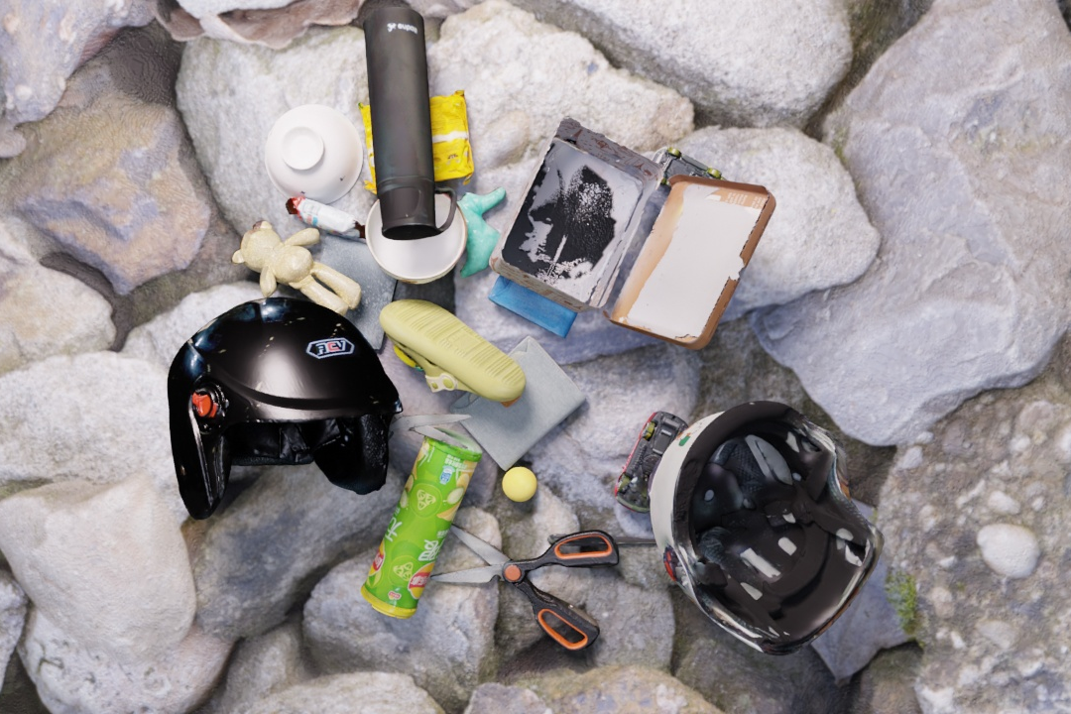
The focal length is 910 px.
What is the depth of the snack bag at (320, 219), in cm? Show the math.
Edge pixels: (285, 204), (364, 231)
Physical size across the view ≈ 9.6 cm
Apparent size = √((364 − 285)² + (231 − 204)²) = 83 px
Depth = focal length × physical size / apparent size = 910 × 9.6 / 83 = 105.3 cm
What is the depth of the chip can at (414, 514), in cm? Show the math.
Edge pixels: (456, 437), (381, 613)
Physical size across the view ≈ 22.5 cm
Apparent size = √((456 − 381)² + (613 − 437)²) = 191 px
Depth = focal length × physical size / apparent size = 910 × 22.5 / 191 = 107.2 cm
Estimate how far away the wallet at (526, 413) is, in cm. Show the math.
Edge pixels: (476, 440), (559, 365)
Physical size across the view ≈ 13.1 cm
Apparent size = √((559 − 476)² + (440 − 365)²) = 112 px
Depth = focal length × physical size / apparent size = 910 × 13.1 / 112 = 106.4 cm
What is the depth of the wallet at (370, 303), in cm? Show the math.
Edge pixels: (312, 248), (383, 334)
Physical size across the view ≈ 13.3 cm
Apparent size = √((383 − 312)² + (334 − 248)²) = 112 px
Depth = focal length × physical size / apparent size = 910 × 13.3 / 112 = 108.1 cm
